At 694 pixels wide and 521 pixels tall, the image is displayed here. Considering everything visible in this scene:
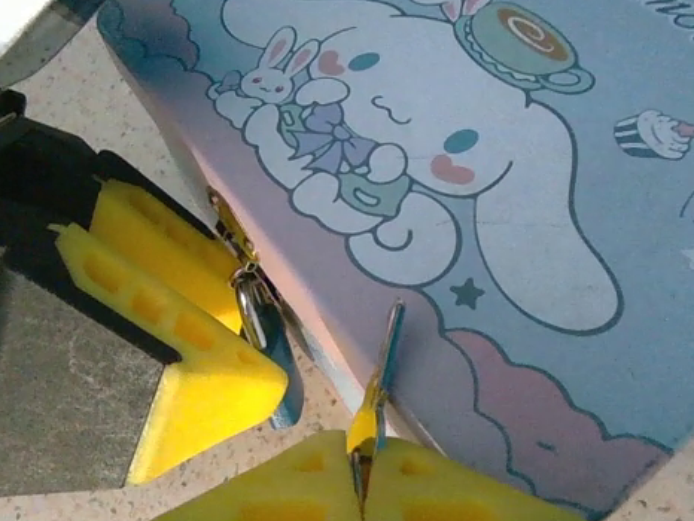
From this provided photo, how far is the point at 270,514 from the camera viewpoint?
0.073m

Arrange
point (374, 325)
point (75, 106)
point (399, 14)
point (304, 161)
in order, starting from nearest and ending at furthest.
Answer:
point (374, 325) → point (304, 161) → point (399, 14) → point (75, 106)

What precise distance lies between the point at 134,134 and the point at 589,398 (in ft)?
0.920

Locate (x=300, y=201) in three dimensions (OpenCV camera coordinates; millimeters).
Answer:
(-10, -12, 120)

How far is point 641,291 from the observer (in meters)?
0.098

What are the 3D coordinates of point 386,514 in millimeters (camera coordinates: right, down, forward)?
(5, 29, 68)

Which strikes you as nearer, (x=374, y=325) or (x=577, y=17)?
(x=374, y=325)

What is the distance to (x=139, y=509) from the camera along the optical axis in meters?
0.234

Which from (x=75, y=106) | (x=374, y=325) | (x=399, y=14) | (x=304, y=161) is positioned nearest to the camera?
(x=374, y=325)

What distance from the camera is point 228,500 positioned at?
71 mm

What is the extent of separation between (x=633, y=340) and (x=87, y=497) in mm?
234

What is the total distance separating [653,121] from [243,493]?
108 millimetres

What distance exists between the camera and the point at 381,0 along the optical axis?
0.152m

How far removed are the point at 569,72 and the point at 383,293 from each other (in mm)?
70

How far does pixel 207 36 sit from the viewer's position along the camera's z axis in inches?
6.08

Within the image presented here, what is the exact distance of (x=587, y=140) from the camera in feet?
0.387

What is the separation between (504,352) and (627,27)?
0.301 ft

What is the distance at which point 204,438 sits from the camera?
0.434ft

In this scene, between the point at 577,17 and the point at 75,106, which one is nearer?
the point at 577,17

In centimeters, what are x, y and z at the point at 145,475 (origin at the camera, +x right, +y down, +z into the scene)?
(-4.3, 4.6, 12.5)

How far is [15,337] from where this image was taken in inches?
4.18

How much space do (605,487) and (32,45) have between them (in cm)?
13.0

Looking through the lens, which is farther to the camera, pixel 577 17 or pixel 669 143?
pixel 577 17
